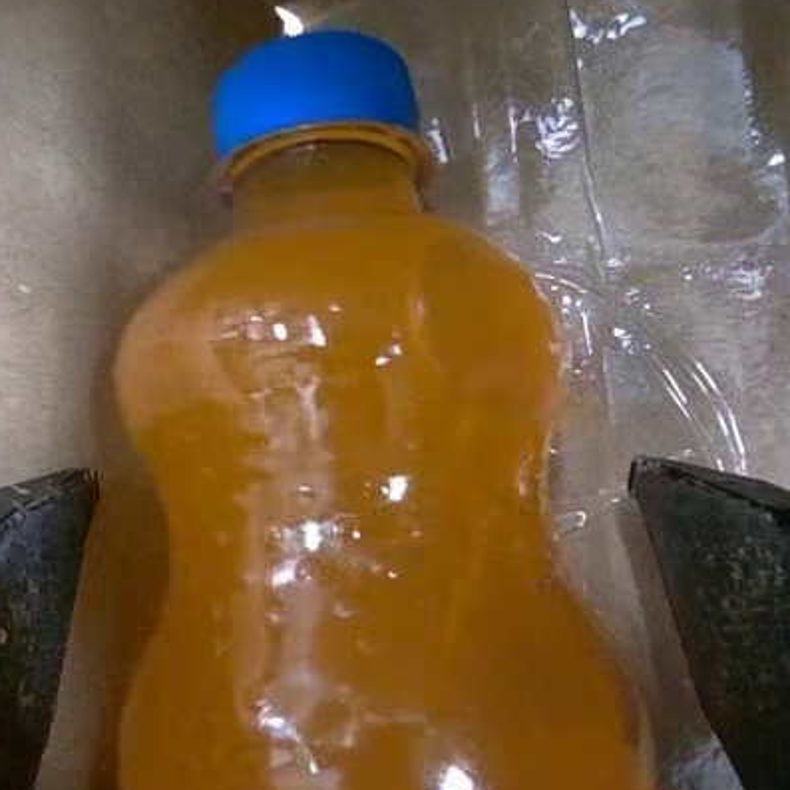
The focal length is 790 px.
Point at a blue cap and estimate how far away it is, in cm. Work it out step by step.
Position in the image: (315, 86)
Opposite edges: (212, 107), (408, 74)
Size in pixels = sqrt((408 - 212)^2 + (107 - 74)^2) = 199 px
True size ≈ 2.4 cm
Distance from the camera = focal length * true size / size in pixels = 790 * 2.4 / 199 = 9.5 cm
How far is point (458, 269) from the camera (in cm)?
8.5
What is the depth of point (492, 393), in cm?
8.4
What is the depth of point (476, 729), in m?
0.072
